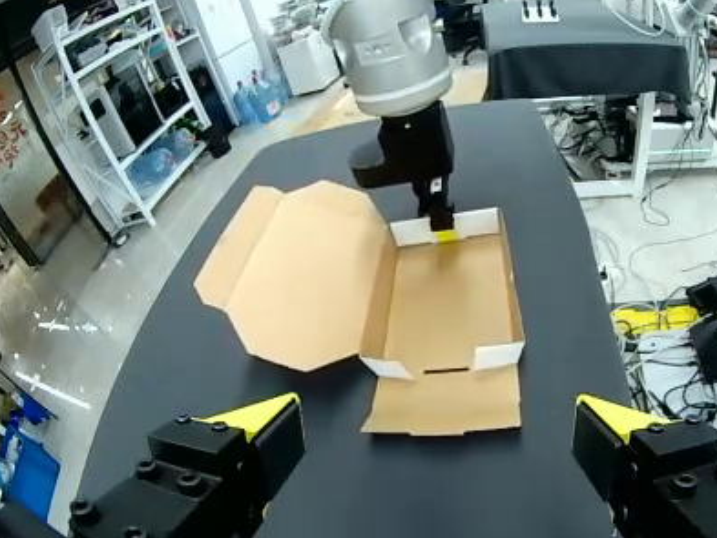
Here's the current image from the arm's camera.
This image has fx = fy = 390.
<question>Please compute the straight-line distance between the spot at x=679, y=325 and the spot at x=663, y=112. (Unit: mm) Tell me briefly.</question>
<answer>My estimate is 1043 mm.</answer>
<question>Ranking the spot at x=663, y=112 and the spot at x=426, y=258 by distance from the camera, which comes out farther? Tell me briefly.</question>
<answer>The spot at x=663, y=112 is further.</answer>
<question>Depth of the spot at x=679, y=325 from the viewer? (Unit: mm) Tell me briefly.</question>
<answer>Roughly 874 mm.</answer>
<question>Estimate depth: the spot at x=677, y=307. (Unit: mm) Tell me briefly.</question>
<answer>About 937 mm.</answer>
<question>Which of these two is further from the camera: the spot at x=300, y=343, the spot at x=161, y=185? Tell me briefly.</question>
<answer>The spot at x=161, y=185 is more distant.</answer>
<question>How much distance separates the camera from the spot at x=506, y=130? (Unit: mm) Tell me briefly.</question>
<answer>Close to 644 mm.</answer>
